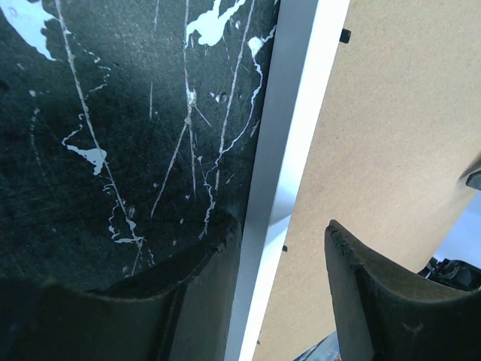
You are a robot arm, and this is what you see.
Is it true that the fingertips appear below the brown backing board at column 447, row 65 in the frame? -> yes
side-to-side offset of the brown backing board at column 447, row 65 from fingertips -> 3.5 inches right
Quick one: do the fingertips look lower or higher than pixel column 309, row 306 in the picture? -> higher
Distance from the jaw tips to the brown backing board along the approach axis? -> 3.1 inches
